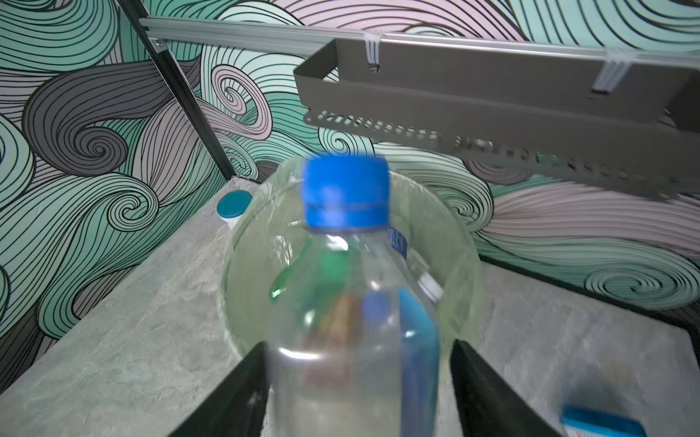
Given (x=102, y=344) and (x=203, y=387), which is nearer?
(x=203, y=387)

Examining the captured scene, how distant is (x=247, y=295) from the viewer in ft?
0.89

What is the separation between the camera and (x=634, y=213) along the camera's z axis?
38.7 cm

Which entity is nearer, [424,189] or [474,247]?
[474,247]

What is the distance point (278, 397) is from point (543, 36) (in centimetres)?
40.6

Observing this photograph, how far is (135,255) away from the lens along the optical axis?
0.65 m

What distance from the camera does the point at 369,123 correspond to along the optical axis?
0.29m

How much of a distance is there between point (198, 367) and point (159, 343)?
10.6cm

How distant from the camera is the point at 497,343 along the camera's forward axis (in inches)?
17.73

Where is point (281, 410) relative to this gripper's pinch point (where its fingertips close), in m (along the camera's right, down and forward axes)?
(-0.026, 0.013, -0.008)

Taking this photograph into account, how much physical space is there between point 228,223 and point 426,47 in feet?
1.83

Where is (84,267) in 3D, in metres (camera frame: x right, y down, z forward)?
(-0.629, 0.113, 0.562)

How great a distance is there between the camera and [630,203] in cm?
38.0

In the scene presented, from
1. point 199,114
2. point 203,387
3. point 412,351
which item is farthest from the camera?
point 199,114

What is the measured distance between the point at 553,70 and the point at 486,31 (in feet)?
0.30

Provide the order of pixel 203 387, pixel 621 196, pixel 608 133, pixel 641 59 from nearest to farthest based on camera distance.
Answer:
pixel 608 133
pixel 641 59
pixel 621 196
pixel 203 387

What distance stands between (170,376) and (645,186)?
714 millimetres

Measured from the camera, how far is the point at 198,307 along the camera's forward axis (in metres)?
0.54

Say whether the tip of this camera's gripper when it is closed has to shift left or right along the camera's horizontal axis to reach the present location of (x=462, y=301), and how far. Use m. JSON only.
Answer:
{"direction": "right", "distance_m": 0.093}

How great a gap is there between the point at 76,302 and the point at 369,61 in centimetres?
79.9

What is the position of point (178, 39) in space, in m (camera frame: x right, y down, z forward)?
(-0.381, -0.345, 0.516)

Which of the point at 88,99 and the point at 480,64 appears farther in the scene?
the point at 88,99

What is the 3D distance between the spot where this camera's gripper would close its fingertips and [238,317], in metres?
0.19

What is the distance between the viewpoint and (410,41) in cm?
32.4

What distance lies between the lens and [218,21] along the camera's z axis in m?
0.46

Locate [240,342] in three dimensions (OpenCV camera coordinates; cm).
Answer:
(-10.2, 10.2, 21.1)

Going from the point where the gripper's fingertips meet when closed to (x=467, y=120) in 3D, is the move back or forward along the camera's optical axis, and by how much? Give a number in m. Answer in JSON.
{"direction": "forward", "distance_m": 0.145}
